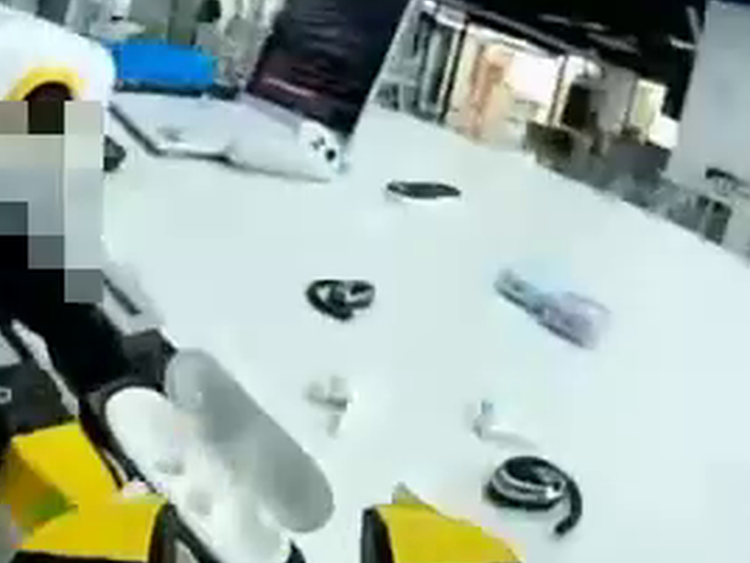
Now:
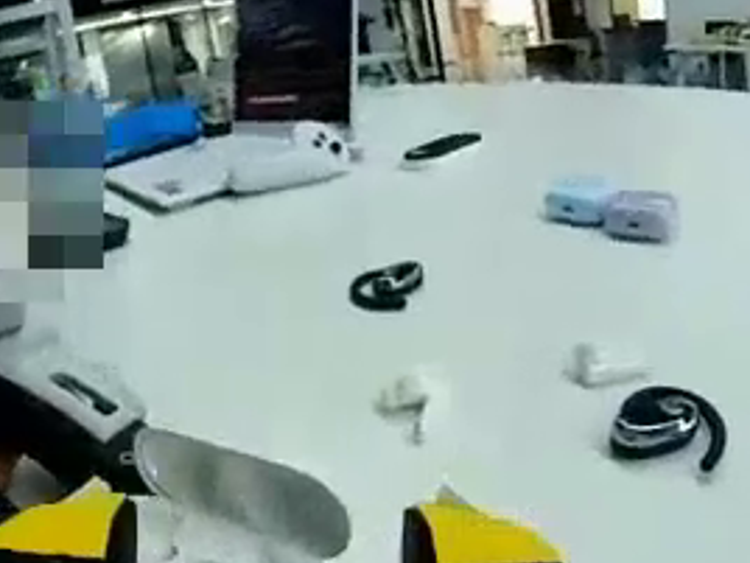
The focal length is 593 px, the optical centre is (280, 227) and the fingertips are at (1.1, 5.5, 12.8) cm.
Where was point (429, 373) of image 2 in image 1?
[356, 381]
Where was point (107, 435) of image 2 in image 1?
[128, 332]
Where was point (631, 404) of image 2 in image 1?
[513, 463]
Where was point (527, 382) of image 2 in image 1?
[433, 416]
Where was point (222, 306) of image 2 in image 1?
[192, 260]
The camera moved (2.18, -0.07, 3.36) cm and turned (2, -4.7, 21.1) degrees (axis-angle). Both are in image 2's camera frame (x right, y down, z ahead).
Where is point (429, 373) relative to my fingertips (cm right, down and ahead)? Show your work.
In image 1: (356, 381)
Lens distortion: too large to triangulate
Depth by eye: about 23.6 cm
Right of the camera: about 6.2 cm
Down from the camera: about 6.1 cm
From the fingertips = (right, down, depth) - fingertips = (6.2, 6.1, 23.6) - (1.1, 5.5, 12.8) = (5.1, 0.6, 10.8) cm
If I closed now, would that point be between the fingertips? no
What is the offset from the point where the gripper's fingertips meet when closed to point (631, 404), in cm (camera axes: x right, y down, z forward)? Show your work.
In image 1: (513, 463)
Lens distortion: too large to triangulate
Depth by eye: about 17.4 cm
Right of the camera: about 12.2 cm
Down from the camera: about 6.2 cm
From the fingertips = (right, down, depth) - fingertips = (12.2, 6.2, 17.4) - (1.1, 5.5, 12.8) = (11.1, 0.7, 4.6) cm
If I closed now, would that point be between the fingertips? no
